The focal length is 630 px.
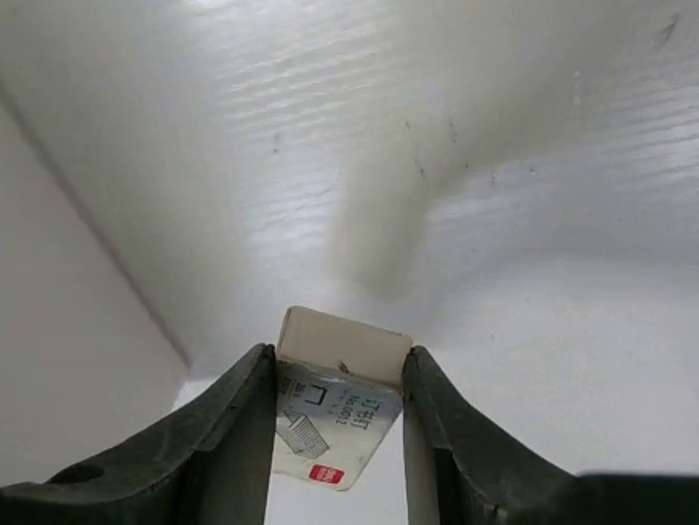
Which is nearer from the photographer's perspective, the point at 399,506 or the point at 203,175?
the point at 203,175

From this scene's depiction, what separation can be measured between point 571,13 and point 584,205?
0.049m

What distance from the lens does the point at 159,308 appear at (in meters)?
0.218

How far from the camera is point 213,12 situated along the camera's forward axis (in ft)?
0.496

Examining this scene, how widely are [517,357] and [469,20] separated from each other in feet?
0.348

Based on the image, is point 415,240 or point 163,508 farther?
point 415,240

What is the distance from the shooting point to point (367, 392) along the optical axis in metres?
0.144

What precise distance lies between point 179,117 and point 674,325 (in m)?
0.152

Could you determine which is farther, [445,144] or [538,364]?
[538,364]

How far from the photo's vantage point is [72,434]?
0.574ft

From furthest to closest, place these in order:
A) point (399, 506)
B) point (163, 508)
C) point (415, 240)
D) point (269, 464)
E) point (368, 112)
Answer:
1. point (399, 506)
2. point (415, 240)
3. point (368, 112)
4. point (269, 464)
5. point (163, 508)

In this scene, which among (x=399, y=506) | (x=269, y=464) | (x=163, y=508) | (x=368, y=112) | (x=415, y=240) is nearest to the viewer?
(x=163, y=508)

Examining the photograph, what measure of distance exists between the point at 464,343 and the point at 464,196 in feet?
0.178

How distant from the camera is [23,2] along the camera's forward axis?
0.160m

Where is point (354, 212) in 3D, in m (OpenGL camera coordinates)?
(0.001, 0.014, -0.178)

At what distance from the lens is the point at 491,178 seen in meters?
0.163

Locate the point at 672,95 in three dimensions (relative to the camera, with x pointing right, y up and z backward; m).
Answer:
(0.073, 0.038, -0.141)

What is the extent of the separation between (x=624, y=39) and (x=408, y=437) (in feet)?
0.320

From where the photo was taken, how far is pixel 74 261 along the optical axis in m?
0.190

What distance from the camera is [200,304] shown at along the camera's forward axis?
0.699 ft

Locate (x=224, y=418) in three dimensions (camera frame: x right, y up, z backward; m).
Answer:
(-0.020, -0.024, -0.098)

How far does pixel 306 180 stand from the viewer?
6.88 inches

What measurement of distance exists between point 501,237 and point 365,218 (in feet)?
0.125
